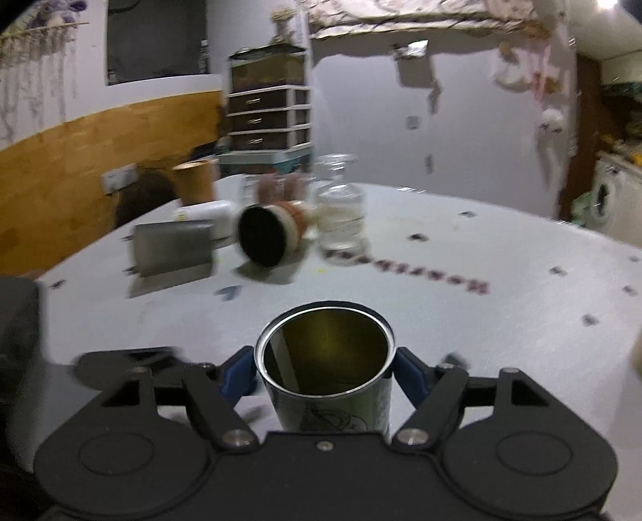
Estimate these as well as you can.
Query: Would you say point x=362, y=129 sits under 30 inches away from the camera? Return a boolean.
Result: false
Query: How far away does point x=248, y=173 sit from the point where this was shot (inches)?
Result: 46.4
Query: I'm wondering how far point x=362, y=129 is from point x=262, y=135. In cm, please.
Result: 43.0
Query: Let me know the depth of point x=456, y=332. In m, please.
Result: 0.266
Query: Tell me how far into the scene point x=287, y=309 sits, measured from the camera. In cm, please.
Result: 30.6
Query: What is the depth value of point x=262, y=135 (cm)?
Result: 113.8
